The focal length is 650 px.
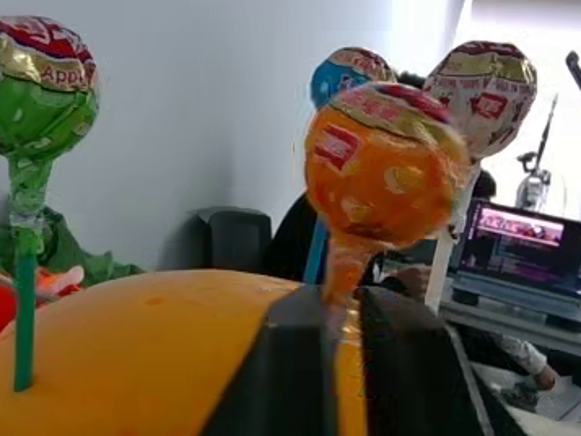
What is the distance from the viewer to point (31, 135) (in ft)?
0.42

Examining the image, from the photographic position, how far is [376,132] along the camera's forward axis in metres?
0.09

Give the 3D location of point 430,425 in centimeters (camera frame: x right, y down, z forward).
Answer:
(1.4, 2.2, 6.5)

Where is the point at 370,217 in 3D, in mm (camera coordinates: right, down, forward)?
(11, 0, 93)

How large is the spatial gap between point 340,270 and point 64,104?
0.07 metres

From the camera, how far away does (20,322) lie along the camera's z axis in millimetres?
135

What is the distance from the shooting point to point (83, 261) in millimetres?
719

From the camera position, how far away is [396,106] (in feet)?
0.32

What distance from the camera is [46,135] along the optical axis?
5.03 inches

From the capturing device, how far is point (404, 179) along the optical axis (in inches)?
3.53

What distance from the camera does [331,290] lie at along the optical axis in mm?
101

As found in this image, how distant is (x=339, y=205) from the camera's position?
0.310ft

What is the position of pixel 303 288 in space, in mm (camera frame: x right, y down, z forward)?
(2, 11, 102)
